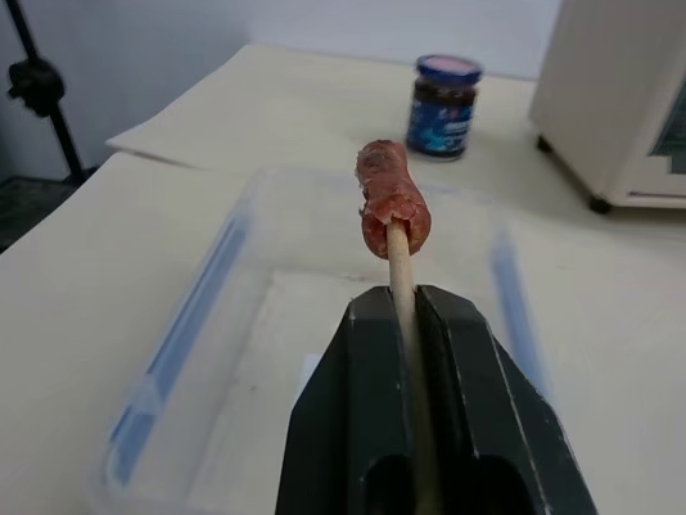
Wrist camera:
Query: Has the skewer at (401, 265) got more than 10 inches of space between it and the camera? True or false?
Result: False.
Query: Has the sausage at (391, 200) got more than 2.2 inches of space between it and the camera? True or false?
Result: True.
Query: Has the surface at (506, 401) got more than 5.4 inches of space between it and the camera? True or false?
Result: False.
Query: Has the surface at (27, 192) got more than 70 inches of space between it and the camera? True or false?
Result: False.
